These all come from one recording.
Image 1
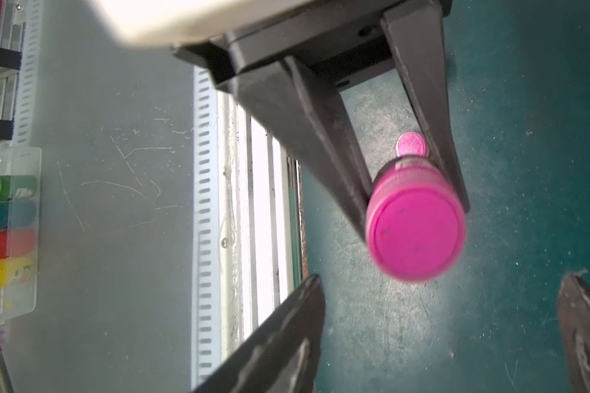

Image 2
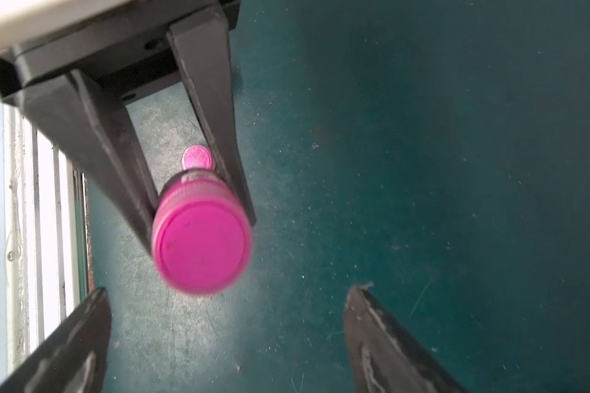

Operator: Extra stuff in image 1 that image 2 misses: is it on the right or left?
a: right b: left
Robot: b
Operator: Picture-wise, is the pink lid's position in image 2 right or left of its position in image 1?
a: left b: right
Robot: a
